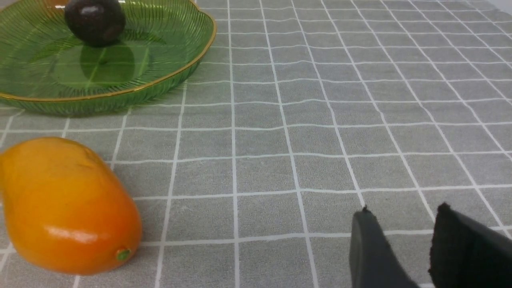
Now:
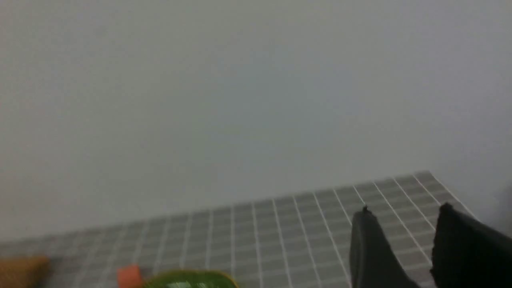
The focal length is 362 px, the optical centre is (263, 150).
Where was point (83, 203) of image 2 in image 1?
out of view
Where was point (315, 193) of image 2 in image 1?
out of view
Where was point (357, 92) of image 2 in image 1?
out of view
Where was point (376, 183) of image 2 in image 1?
out of view
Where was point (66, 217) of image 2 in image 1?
out of view
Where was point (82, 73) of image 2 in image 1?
out of view
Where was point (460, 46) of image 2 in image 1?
out of view
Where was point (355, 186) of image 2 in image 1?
out of view
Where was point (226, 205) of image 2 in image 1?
out of view
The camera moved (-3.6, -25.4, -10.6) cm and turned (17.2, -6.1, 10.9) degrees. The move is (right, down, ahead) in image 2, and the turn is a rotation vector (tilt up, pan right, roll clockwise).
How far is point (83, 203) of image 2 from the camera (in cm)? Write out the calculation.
Same point in image 1: out of view, so can't triangulate
Depth by eye ≈ 75.0 cm
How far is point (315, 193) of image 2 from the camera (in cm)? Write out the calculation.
Same point in image 1: out of view, so can't triangulate
Depth by eye ≈ 78.0 cm
